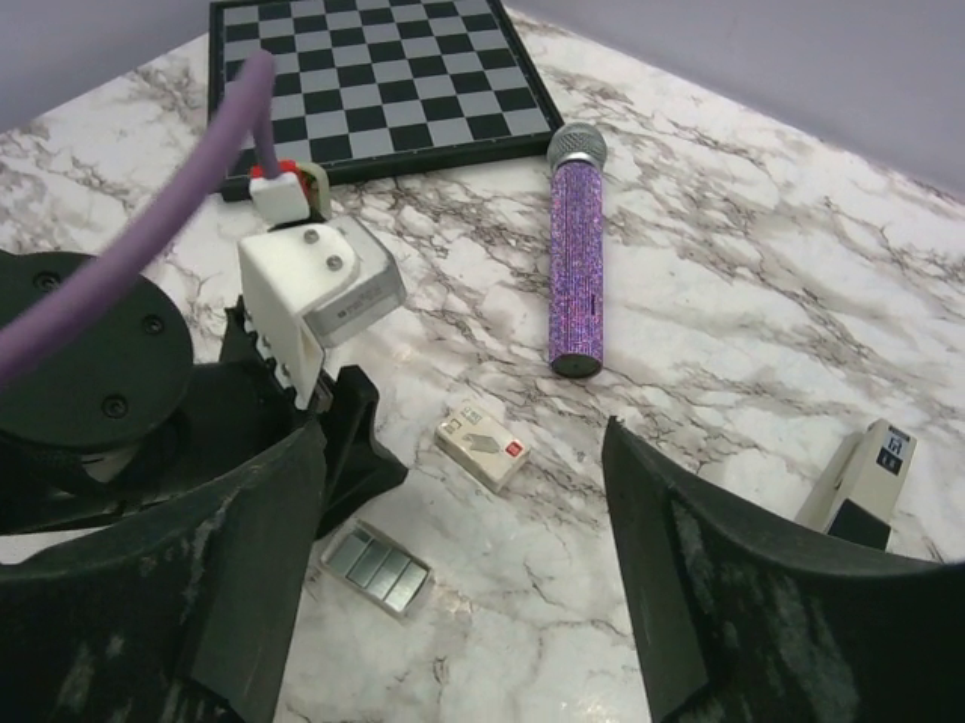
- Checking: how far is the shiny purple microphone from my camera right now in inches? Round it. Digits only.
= 17
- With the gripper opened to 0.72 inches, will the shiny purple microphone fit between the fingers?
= no
